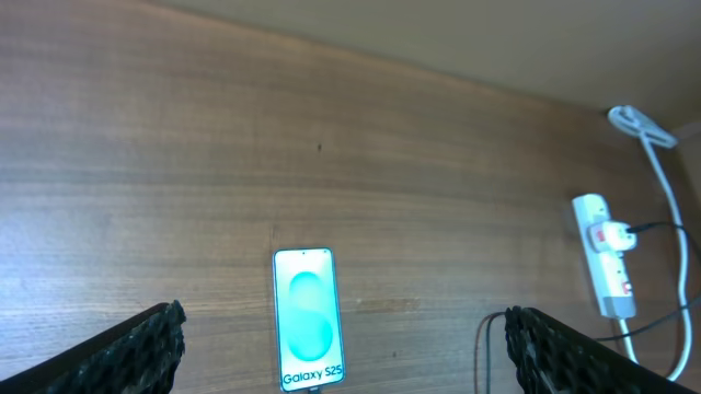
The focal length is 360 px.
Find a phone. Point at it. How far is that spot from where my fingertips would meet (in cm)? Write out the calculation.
Where the fingertips would meet: pixel (347, 323), depth ≈ 9.5 cm
Phone: pixel (308, 315), depth ≈ 38.6 cm
Ahead = object depth − fingertip depth = 38.6 − 9.5 = 29.1 cm
Right of the fingertips ≈ -4.6 cm
Down from the fingertips ≈ 9.5 cm
Distance = √(ahead² + right² + down²) = √(29.1² + (-4.6)² + 9.5²) = 31.0 cm
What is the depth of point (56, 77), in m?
0.378
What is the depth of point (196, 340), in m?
0.346
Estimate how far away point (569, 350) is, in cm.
7.5
